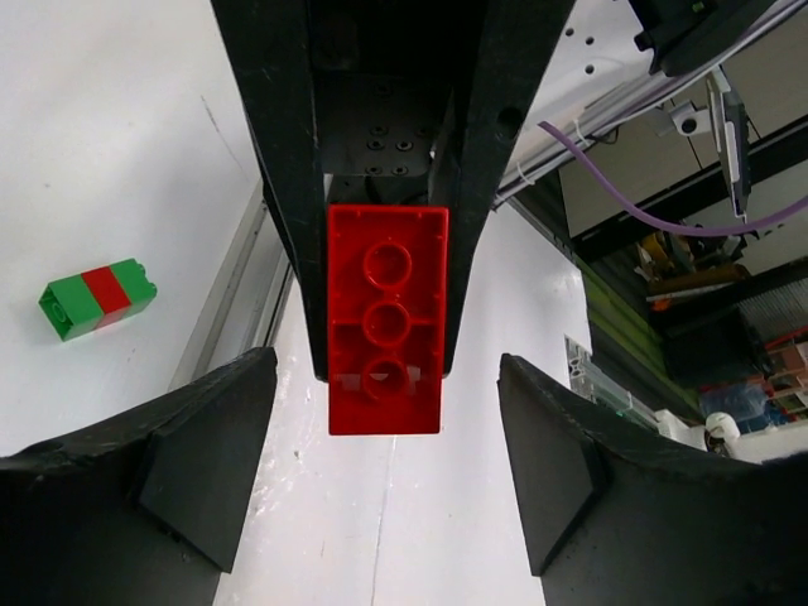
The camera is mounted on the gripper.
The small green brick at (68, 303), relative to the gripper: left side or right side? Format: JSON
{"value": "left"}
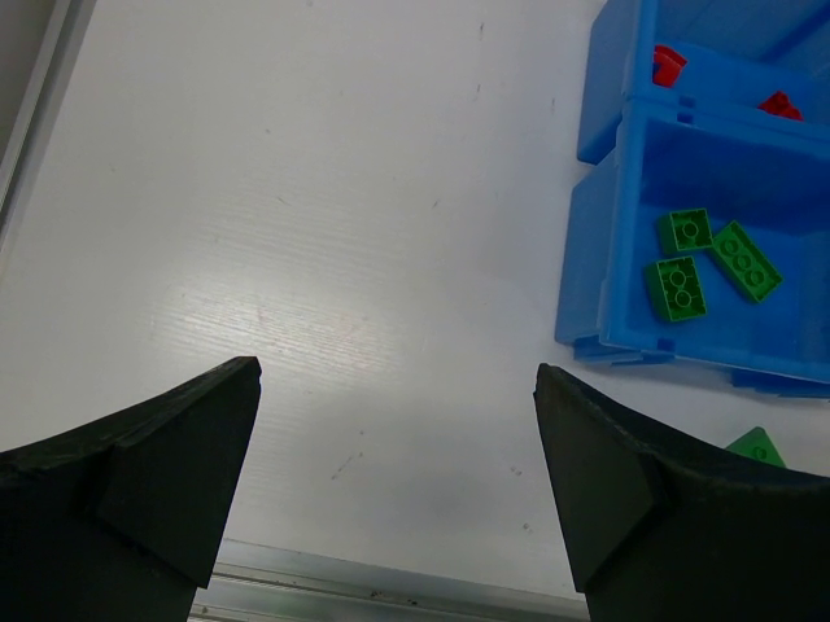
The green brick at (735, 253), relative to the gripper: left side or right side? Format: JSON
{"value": "right"}
